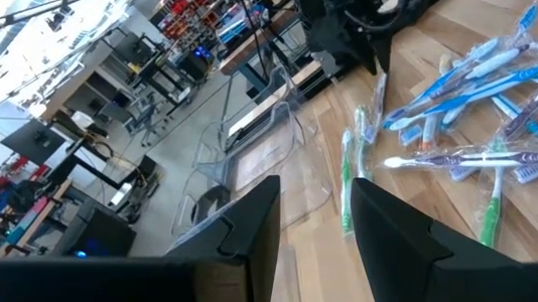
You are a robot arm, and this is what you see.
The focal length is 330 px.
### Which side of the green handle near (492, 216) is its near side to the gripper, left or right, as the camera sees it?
left

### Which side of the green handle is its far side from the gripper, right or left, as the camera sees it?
right

